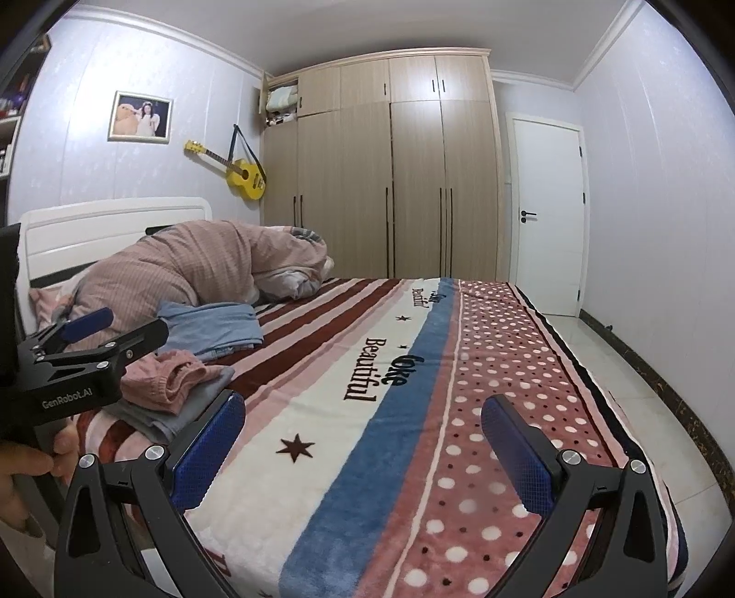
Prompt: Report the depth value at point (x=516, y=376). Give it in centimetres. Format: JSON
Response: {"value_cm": 47.5}

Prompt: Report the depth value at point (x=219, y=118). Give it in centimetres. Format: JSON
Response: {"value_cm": 175.1}

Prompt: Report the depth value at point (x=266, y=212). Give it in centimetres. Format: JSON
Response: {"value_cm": 249.0}

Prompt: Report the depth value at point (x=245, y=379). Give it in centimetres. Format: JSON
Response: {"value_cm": 52.3}

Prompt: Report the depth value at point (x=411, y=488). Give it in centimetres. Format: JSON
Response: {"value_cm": 27.3}

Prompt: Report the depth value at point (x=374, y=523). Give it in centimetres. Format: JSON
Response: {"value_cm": 23.2}

